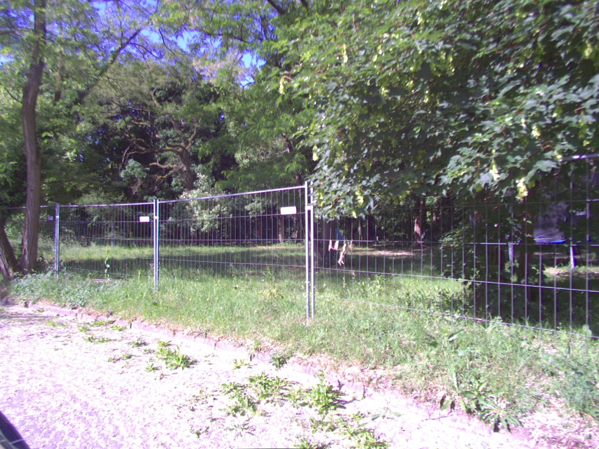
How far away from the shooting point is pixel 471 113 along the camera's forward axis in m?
3.01

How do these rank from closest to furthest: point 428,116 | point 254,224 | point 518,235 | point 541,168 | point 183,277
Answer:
point 541,168
point 428,116
point 518,235
point 183,277
point 254,224

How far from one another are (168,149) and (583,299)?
2856 cm

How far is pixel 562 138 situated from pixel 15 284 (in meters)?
10.2

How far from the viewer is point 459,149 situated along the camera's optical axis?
10.5 ft

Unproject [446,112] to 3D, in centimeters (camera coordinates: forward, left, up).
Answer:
(368, -142, 105)

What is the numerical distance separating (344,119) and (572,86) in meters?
1.64

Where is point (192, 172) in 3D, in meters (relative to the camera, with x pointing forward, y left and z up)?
(30.54, 8.85, 4.16)

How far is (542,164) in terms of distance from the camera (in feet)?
8.80

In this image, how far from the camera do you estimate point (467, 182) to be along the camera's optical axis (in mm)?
3069

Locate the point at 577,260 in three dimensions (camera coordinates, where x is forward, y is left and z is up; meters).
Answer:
(12.45, -8.93, -1.12)

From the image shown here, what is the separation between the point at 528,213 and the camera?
5.33m

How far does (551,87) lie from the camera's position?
2.73 meters

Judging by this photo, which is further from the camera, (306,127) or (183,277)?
(183,277)

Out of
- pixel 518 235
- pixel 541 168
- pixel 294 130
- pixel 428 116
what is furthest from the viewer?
pixel 518 235

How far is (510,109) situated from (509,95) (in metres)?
0.11

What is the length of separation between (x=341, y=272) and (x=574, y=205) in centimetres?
695

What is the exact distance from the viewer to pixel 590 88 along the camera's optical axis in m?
2.88

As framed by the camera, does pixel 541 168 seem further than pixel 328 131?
No

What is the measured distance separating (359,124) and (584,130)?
1927mm

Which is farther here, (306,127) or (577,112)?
(306,127)

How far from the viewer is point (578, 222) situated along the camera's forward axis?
429cm

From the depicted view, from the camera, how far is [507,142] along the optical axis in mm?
2807
